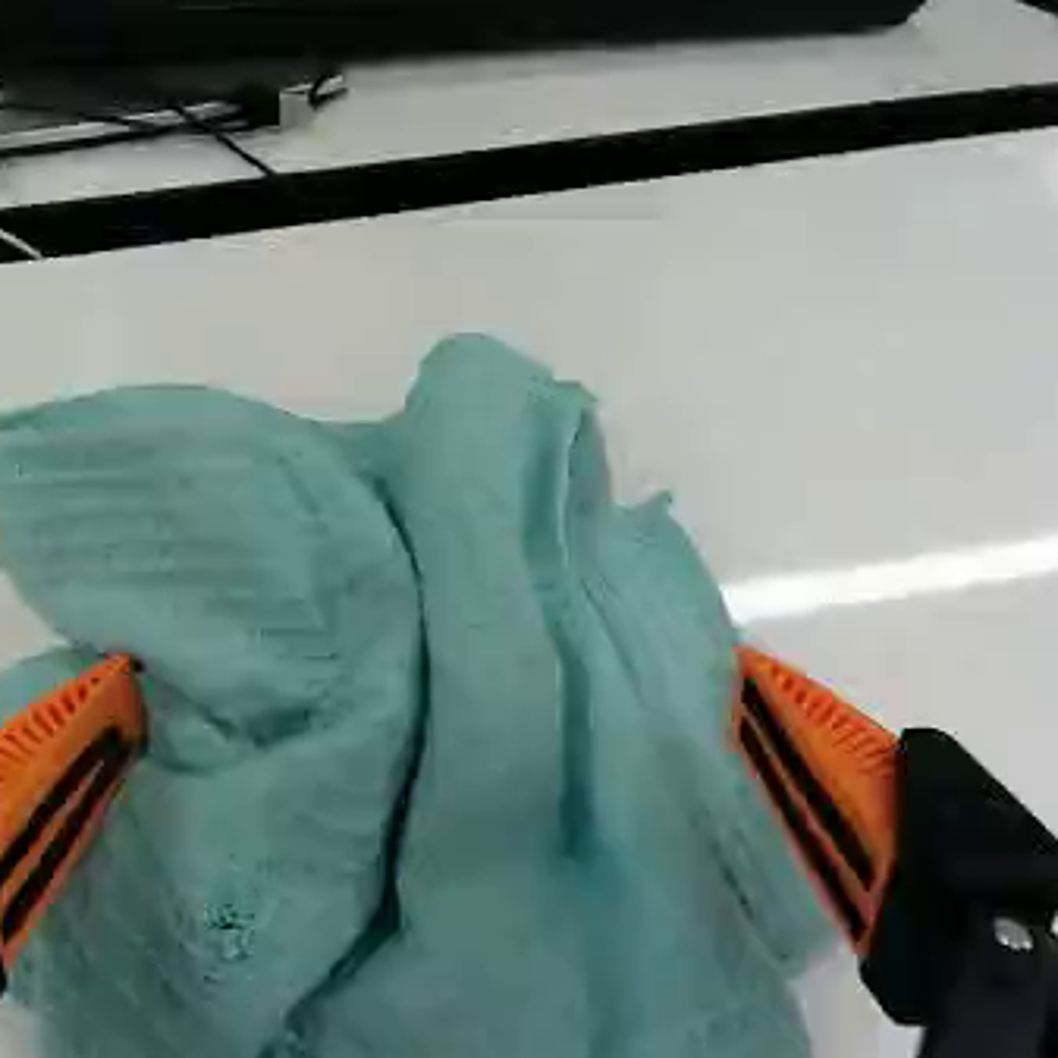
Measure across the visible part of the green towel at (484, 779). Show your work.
True size ≈ 14.5 cm
Endpoints: (86, 862), (723, 730)
Size in pixels = √((723 − 86)² + (862 − 730)²) = 651 px
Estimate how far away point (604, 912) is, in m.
0.157
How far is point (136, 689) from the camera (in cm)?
17.4
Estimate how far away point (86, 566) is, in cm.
17.5
